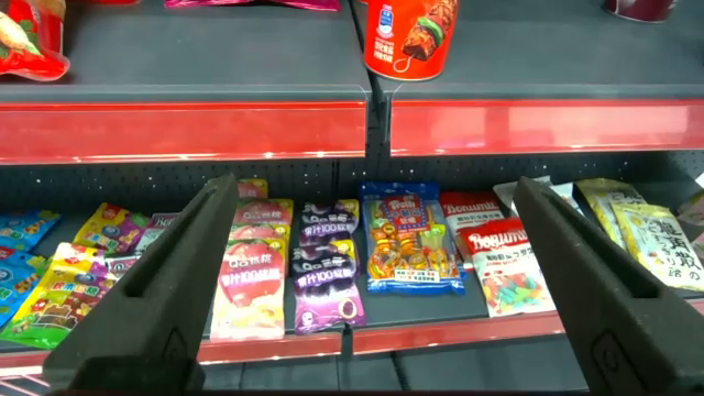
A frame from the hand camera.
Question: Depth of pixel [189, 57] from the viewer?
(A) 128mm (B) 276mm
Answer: (B) 276mm

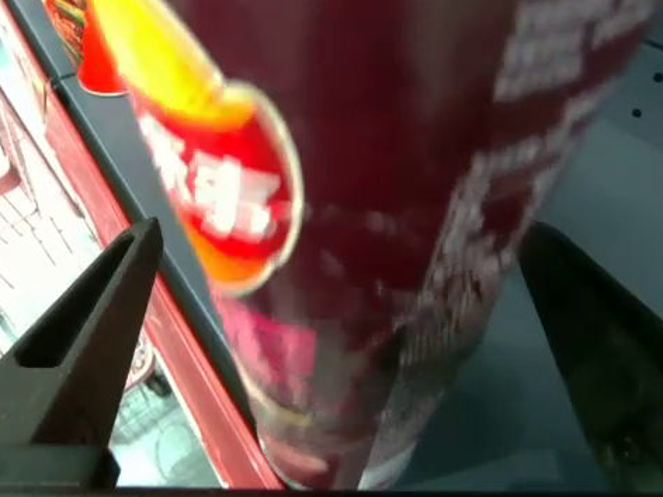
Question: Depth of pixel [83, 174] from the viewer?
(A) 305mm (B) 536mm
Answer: (A) 305mm

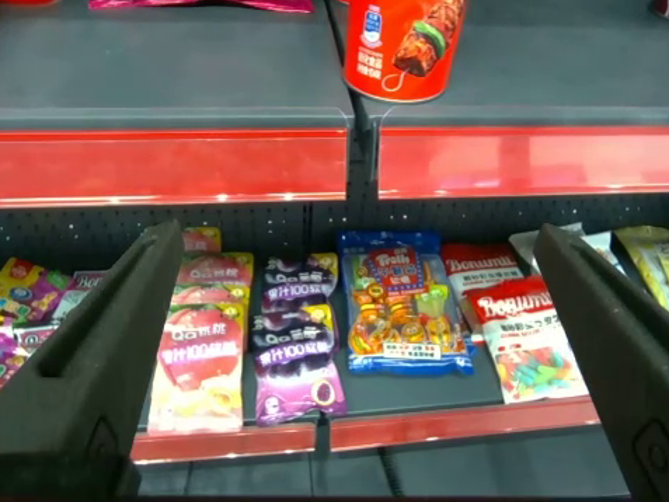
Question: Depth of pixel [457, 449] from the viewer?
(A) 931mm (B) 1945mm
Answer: (A) 931mm

